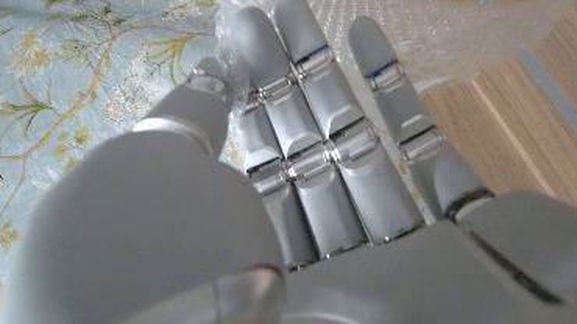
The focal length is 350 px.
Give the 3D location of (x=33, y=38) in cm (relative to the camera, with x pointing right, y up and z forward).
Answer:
(-52.1, 23.3, 73.7)

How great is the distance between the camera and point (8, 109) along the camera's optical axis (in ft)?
2.286

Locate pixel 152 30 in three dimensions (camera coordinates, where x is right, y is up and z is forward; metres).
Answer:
(-0.275, 0.246, 0.719)

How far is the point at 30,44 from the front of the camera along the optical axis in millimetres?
734

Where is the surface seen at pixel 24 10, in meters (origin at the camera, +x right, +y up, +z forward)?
(-0.562, 0.298, 0.770)

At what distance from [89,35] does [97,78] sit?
9.9 cm

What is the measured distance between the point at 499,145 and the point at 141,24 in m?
0.702

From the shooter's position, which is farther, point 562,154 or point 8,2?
point 8,2

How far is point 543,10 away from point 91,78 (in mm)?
739

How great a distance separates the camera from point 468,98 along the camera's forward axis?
533mm

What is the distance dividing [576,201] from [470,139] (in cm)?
17.6

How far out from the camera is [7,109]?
697 millimetres

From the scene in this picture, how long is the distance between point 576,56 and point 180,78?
0.601 m

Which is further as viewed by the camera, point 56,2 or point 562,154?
point 56,2

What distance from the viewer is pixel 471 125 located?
1.810 ft

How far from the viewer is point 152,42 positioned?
0.704 meters

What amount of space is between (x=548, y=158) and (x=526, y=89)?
90mm

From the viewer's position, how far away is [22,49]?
0.733m

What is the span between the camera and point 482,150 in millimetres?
551

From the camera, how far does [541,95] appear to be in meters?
0.409
